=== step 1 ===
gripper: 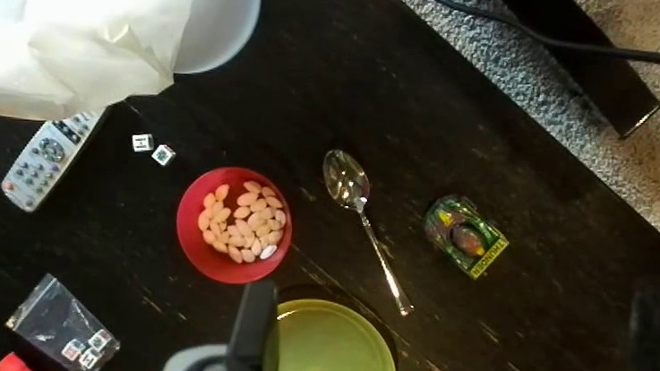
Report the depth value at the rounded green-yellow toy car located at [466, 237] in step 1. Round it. approx. 66cm
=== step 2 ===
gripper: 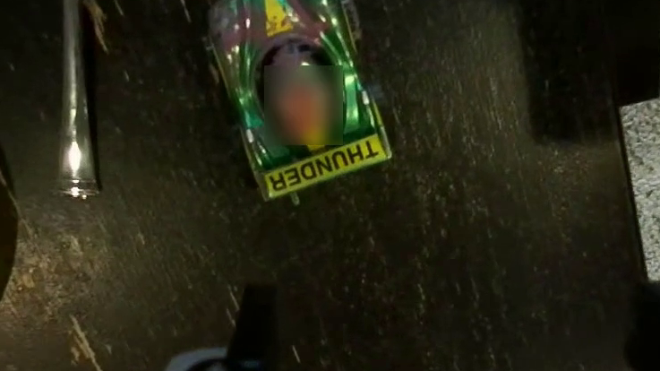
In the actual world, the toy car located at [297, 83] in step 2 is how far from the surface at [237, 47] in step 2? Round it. approx. 3cm
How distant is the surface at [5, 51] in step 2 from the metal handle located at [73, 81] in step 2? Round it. approx. 3cm
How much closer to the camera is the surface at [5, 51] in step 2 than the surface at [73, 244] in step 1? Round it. 47cm
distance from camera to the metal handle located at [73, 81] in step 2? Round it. approx. 27cm
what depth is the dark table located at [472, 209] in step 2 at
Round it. approx. 30cm
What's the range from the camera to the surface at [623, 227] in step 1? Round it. approx. 68cm
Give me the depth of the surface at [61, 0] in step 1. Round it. approx. 38cm
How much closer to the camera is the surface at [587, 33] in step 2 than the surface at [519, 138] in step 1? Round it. 40cm
